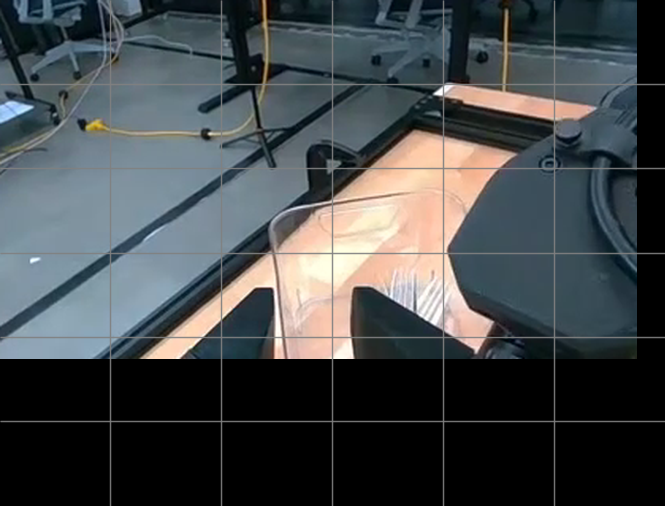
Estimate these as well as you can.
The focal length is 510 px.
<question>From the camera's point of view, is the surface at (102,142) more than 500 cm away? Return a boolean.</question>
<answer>False</answer>
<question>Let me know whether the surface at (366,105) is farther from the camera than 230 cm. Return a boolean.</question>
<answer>True</answer>
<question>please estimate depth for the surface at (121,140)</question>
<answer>284 cm.</answer>
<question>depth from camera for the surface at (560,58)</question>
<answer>319 cm.</answer>
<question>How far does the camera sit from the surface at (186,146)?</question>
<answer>271 cm.</answer>
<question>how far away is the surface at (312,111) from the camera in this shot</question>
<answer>292 cm.</answer>
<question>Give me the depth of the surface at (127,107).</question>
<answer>324 cm.</answer>
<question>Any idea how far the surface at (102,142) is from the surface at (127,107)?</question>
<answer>47 cm.</answer>
